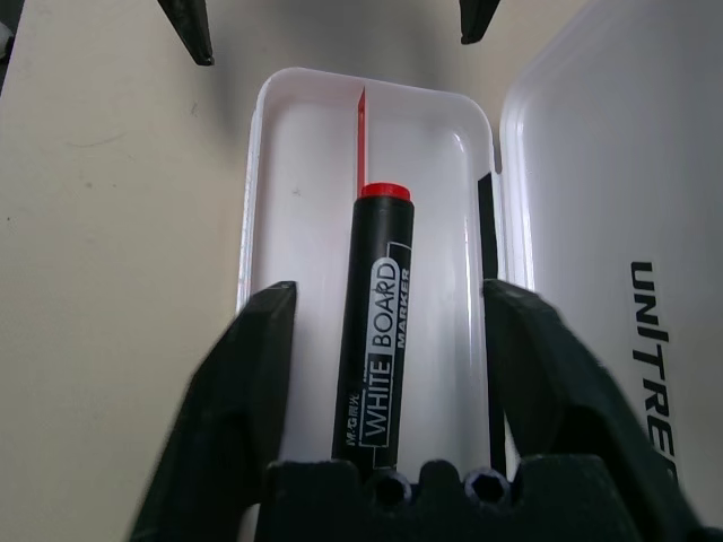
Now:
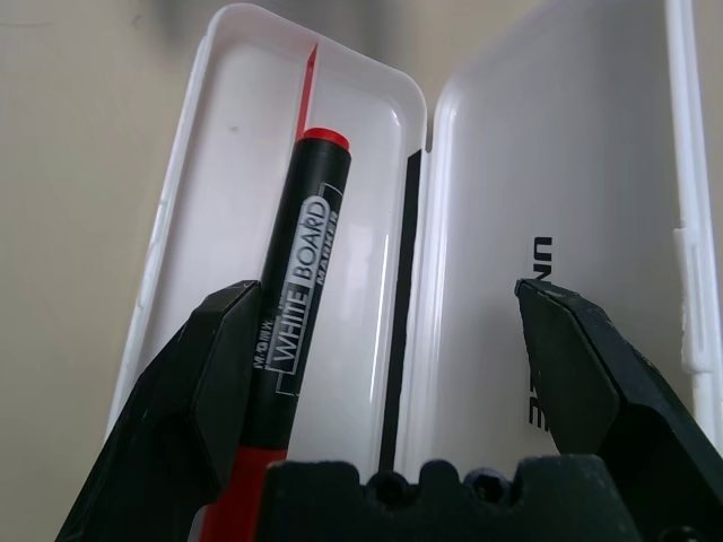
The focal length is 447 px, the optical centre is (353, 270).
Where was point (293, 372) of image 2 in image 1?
[386, 444]
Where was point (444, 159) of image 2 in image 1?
[517, 177]
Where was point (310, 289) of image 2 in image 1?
[391, 356]
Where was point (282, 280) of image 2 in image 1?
[363, 352]
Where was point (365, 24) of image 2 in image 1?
[412, 48]
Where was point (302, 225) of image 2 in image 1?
[374, 291]
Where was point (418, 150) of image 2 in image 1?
[488, 173]
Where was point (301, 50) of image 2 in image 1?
[350, 96]
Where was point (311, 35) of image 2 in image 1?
[357, 81]
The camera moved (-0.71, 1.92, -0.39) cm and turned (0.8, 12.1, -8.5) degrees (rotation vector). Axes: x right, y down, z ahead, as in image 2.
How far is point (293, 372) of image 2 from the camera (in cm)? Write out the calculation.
Match in image 1: (386, 444)
Lens distortion: small
Corrected for the turn = (386, 444) rotated by (-0.8, -12.1, 8.5) degrees = (264, 449)
Parallax in y = 449 − 372 = 77 px
Pixels from centre = 449 − 270 = 179 px
Depth = (focal length × move down − pixels from centre × move ahead) ÷ parallax = (447 × 1.92 − 179 × (-0.39)) ÷ 77 = (858.24 − (-69.81)) ÷ 77 = 928.05 ÷ 77 = 12.1 cm
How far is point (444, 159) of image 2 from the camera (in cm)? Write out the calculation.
Match in image 1: (517, 177)
Lens distortion: small
Corrected for the turn = (517, 177) rotated by (-0.8, -12.1, 8.5) degrees = (427, 205)
Parallax in y = 205 − 159 = 46 px
Pixels from centre = 205 − 270 = -65 px
Depth = (focal length × move down − pixels from centre × move ahead) ÷ parallax = (447 × 1.92 − (-65) × (-0.39)) ÷ 46 = (858.24 − 25.35) ÷ 46 = 832.89 ÷ 46 = 18.1 cm
